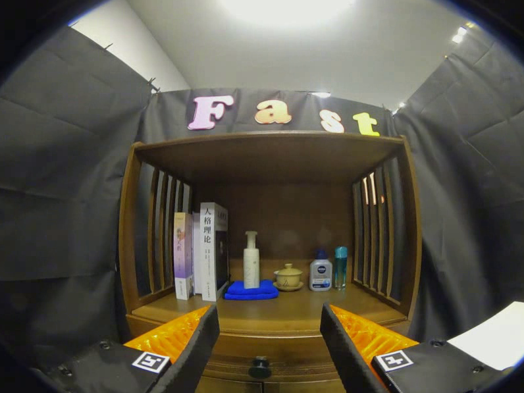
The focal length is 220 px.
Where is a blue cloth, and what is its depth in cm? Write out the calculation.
Position in the image: (266, 291)
Opposite edges: (226, 291), (276, 289)
Span in pixels = √((276 − 226)² + (291 − 289)²) = 50 px
Physical span ≈ 12.4 cm
Distance from the camera = focal length × physical span / span in pixels = 220 × 12.4 / 50 = 54.6 cm
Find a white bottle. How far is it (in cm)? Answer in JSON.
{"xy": [251, 252], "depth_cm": 56.7}
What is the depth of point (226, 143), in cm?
38.0
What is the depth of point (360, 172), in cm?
54.1
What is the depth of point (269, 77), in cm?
217.0
